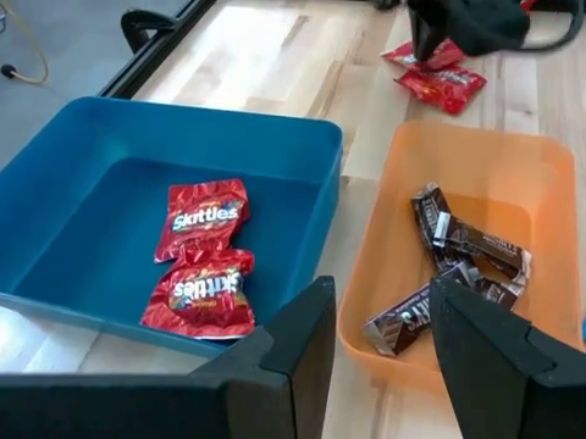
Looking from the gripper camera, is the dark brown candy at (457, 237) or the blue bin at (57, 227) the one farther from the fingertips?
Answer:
The blue bin.
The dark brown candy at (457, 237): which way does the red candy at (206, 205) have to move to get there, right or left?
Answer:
Right.
